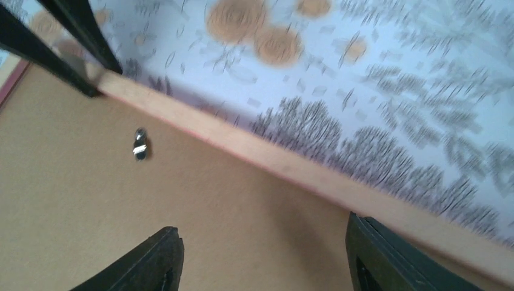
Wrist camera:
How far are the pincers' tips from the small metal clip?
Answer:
4.2in
